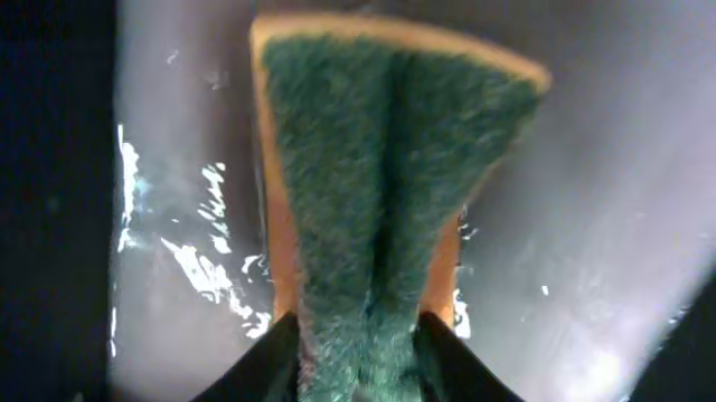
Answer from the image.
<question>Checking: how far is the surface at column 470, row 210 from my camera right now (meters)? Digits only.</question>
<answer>0.100</answer>
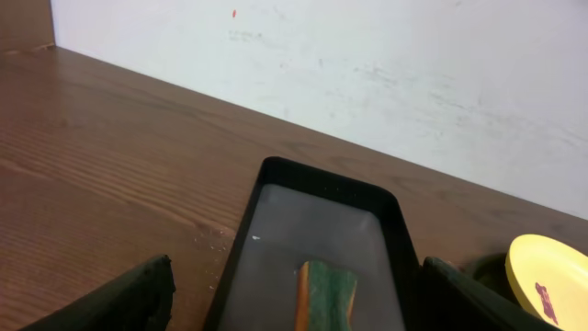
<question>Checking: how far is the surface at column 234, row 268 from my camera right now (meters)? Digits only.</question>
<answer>0.285</answer>
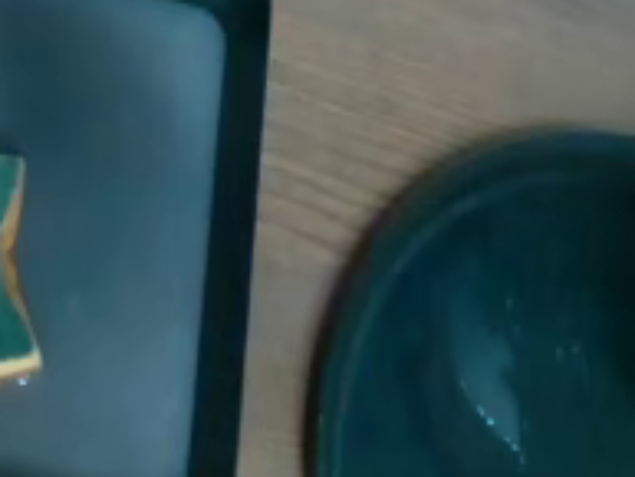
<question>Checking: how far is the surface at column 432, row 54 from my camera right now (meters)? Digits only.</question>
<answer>0.576</answer>
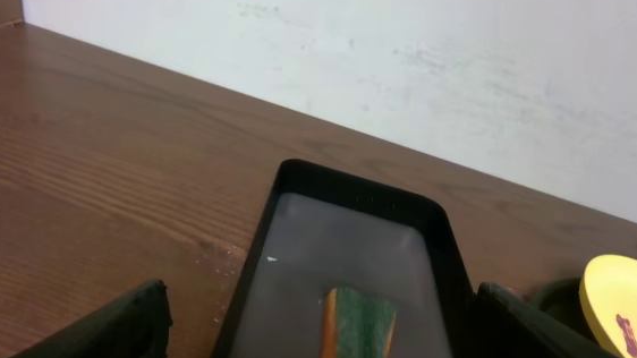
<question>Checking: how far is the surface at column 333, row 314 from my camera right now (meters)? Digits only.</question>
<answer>0.276</answer>
